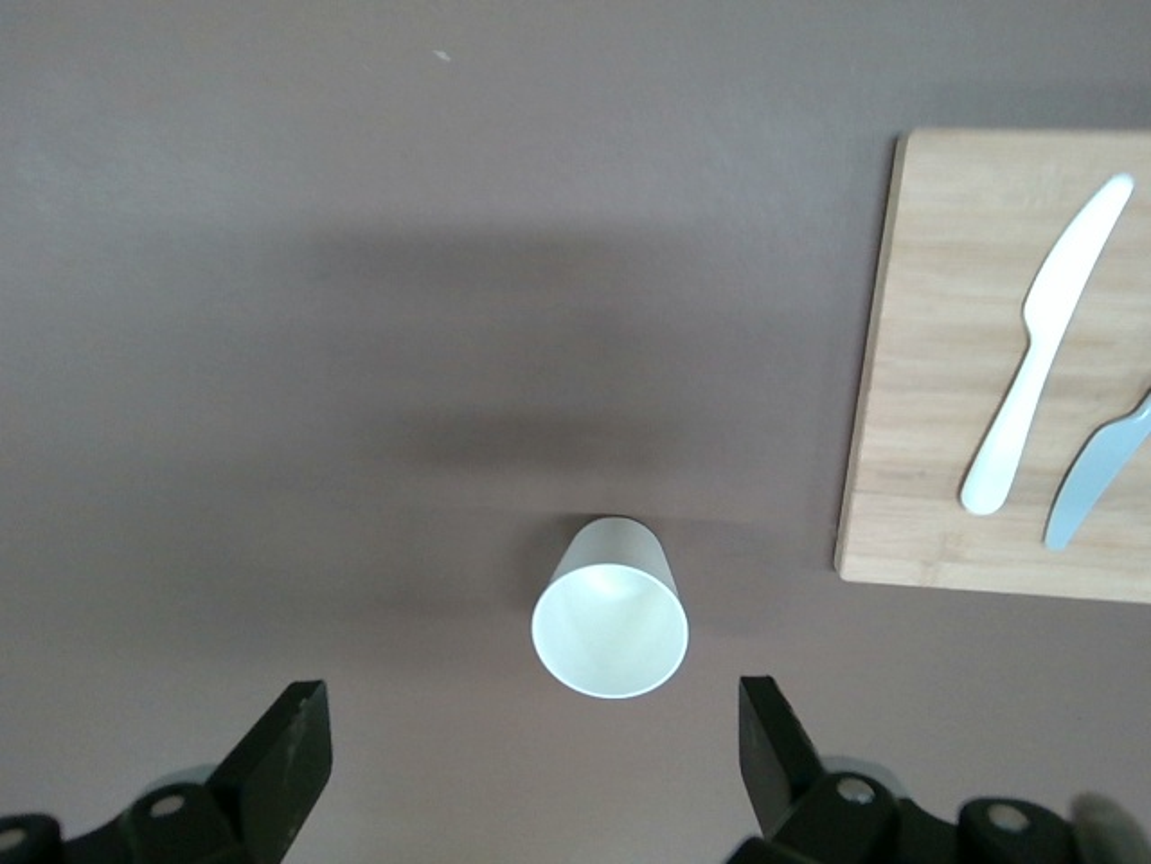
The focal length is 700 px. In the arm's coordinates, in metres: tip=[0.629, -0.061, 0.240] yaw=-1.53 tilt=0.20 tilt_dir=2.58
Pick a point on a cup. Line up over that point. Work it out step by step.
Cup: pixel (624, 585)
Where the gripper would land: (604, 421)
Error right in the image ≈ 0.013 m
Error up in the image ≈ -0.100 m
Image right, in the arm's axes = (cos(yaw), sin(yaw)) = (cos(-1.53), sin(-1.53)) = (0.041, -0.999)
Image up, in the arm's axes = (-sin(yaw), cos(yaw)) = (0.999, 0.041)
Move = error right * image right + error up * image up = 0.013 * (0.041, -0.999) + (-0.100) * (0.999, 0.041) = (-0.099, -0.017) m
New position = tip + move = (0.629, -0.061) + (-0.099, -0.017) = (0.530, -0.078) m
Length of the move = sqrt((-0.099)^2 + (-0.017)^2) = 0.100 m
Lined up before moving (within 0.02 m)? 0.100 >= 0.02, so no
